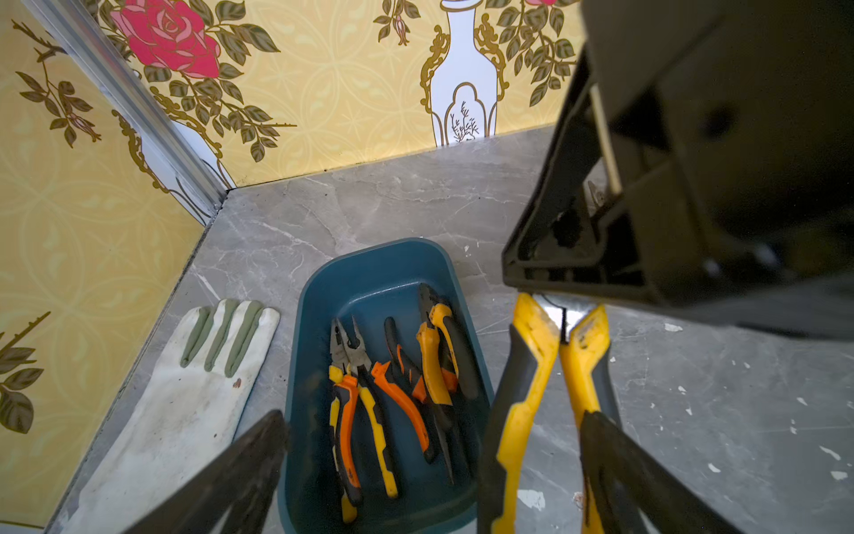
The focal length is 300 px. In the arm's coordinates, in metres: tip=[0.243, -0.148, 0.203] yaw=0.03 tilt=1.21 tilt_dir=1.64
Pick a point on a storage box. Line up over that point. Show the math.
Storage box: at (370, 273)
Spot straight below the gripper: (460, 498)
Error right in the image ≈ -0.090 m
Error up in the image ≈ 0.201 m
Image right, in the arm's axes = (cos(yaw), sin(yaw)) = (cos(0.03), sin(0.03)) = (1.000, 0.030)
Image up, in the arm's axes = (-sin(yaw), cos(yaw)) = (-0.030, 1.000)
Move = error right × image right + error up × image up = -0.090 × (1.000, 0.030) + 0.201 × (-0.030, 1.000) = (-0.096, 0.198) m
Goal = tip + move = (0.243, -0.148) + (-0.096, 0.198) = (0.147, 0.050) m
Distance to move = √((-0.096)² + 0.198²) = 0.220 m
Lined up before the move (within 0.02 m)? 0.220 ≥ 0.02, so no
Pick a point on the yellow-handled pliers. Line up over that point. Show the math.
Yellow-handled pliers: at (532, 393)
Spot straight below the gripper: (460, 498)
Error right in the image ≈ 0.034 m
Error up in the image ≈ 0.007 m
Image right, in the arm's axes = (cos(yaw), sin(yaw)) = (cos(0.03), sin(0.03)) = (1.000, 0.030)
Image up, in the arm's axes = (-sin(yaw), cos(yaw)) = (-0.030, 1.000)
Move = error right × image right + error up × image up = 0.034 × (1.000, 0.030) + 0.007 × (-0.030, 1.000) = (0.034, 0.008) m
Goal = tip + move = (0.243, -0.148) + (0.034, 0.008) = (0.277, -0.140) m
Distance to move = √(0.034² + 0.008²) = 0.035 m
Lined up before the move (within 0.02 m)? 0.035 ≥ 0.02, so no
